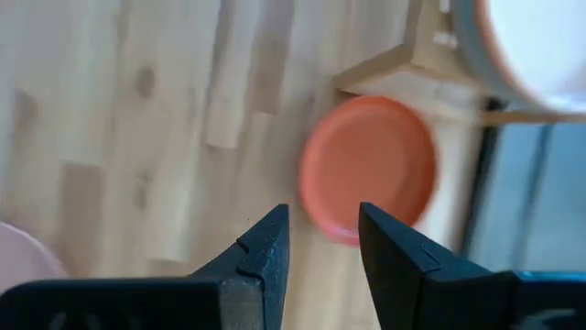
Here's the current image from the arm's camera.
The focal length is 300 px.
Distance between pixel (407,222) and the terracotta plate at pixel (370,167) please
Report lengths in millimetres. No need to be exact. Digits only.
94

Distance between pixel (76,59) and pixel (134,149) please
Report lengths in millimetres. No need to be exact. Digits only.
108

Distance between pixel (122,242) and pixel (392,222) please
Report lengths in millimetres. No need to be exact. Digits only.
349

